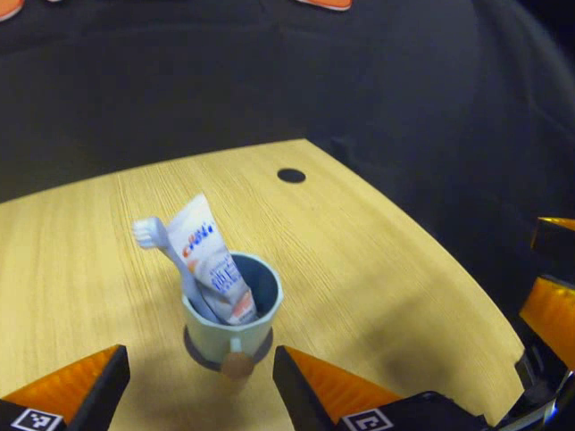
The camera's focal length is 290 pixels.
Compute the depth of the surface at (x=32, y=244) in camera coordinates.
20.3 cm
Compute the depth of the desktop near (x=5, y=279) in camera coordinates.
16.2 cm
Compute the depth of the surface at (x=245, y=407) in camera coordinates.
15.3 cm
Compute the depth of the surface at (x=292, y=274) in camera coordinates.
25.3 cm
Compute the depth of the surface at (x=301, y=135) in camera coordinates.
49.4 cm
